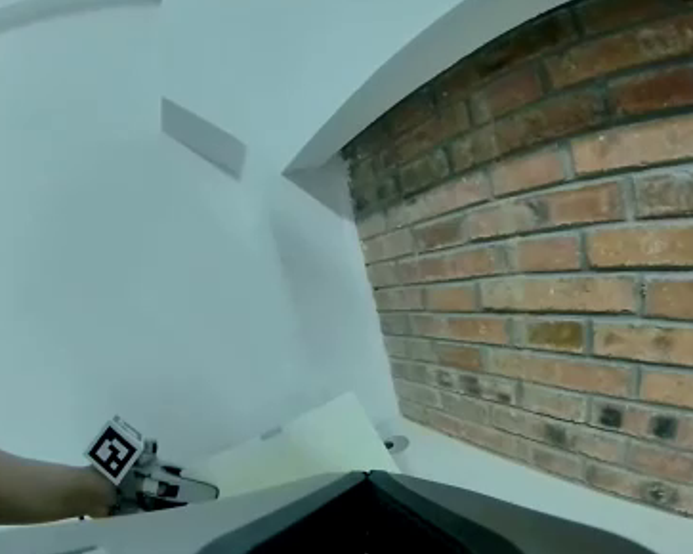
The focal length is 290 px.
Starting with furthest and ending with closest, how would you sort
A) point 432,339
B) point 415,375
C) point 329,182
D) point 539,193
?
point 329,182 → point 415,375 → point 432,339 → point 539,193

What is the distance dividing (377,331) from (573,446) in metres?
0.50

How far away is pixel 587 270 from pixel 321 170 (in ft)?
1.89

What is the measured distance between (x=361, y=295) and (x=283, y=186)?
31.1cm

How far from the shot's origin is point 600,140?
0.26 m

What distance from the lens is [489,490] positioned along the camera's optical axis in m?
0.38

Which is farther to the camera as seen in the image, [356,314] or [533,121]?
[356,314]

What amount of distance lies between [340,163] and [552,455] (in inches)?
29.73

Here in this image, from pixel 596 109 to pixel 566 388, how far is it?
0.38m

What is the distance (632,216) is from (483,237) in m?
0.21

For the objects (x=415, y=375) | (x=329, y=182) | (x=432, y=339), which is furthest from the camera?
(x=329, y=182)

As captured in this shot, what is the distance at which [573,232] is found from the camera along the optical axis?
309 mm

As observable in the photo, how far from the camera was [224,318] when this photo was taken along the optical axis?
68.0cm

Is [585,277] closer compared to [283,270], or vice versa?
[585,277]

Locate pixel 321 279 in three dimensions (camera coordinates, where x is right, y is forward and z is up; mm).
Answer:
(-57, 668, -6)

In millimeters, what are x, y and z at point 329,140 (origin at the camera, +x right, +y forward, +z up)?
(-35, 540, 260)

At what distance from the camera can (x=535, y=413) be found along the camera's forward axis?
0.38m

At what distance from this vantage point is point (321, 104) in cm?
45.2

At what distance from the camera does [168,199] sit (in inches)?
25.95

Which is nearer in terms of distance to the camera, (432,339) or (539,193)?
(539,193)

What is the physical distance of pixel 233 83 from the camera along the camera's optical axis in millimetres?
599

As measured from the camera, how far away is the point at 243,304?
70.2 cm

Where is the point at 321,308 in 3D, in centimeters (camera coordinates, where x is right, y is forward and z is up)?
(-5.8, 66.1, -7.1)
